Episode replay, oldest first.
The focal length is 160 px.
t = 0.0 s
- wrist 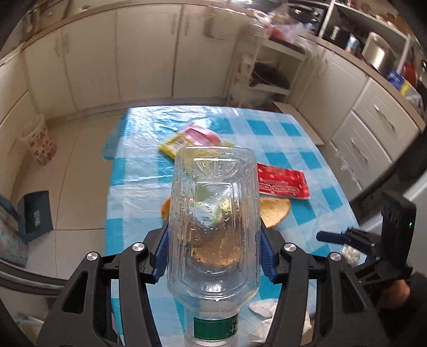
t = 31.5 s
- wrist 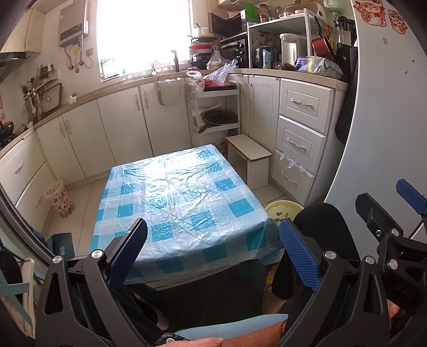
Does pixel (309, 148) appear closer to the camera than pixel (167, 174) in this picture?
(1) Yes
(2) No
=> (2)
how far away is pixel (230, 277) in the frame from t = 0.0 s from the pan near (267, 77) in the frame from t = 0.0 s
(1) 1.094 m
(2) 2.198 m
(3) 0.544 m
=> (1)
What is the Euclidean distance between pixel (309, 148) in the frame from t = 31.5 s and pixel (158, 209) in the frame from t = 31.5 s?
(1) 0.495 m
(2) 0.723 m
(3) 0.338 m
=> (2)
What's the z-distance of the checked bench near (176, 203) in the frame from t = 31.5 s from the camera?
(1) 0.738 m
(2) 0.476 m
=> (2)
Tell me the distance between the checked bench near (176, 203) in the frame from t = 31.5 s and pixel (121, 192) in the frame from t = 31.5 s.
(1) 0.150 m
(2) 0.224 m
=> (2)
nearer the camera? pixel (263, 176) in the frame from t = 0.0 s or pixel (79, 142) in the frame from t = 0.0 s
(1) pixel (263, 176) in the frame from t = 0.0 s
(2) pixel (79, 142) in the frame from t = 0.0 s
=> (1)
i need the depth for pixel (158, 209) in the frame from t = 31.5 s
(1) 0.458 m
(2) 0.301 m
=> (1)
